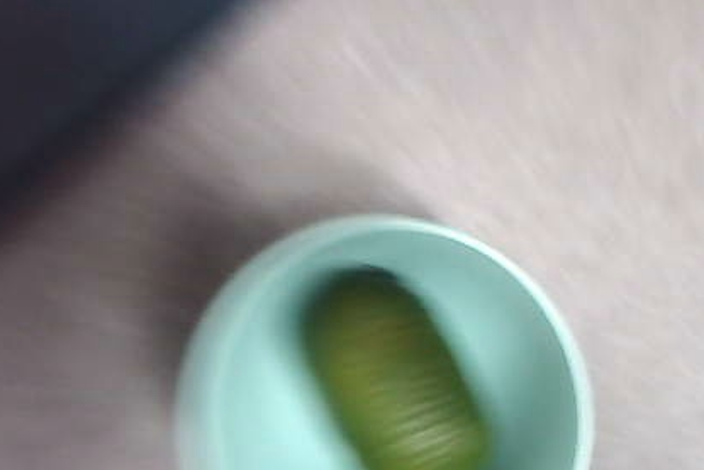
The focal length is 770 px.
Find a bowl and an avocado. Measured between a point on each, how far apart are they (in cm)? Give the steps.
Bowl: at (552, 408), depth ≈ 25.6 cm
Avocado: at (396, 394), depth ≈ 23.9 cm
Difference in the image plane ≈ 5.1 cm
Depth difference = 25.6 - 23.9 = 1.7 cm
Total distance = √(difference in the image plane² + depth difference²) = √(5.1² + 1.7²) = 5.4 cm
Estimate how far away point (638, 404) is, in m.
0.31
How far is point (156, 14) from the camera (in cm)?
26.6
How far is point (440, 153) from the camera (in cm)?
29.4
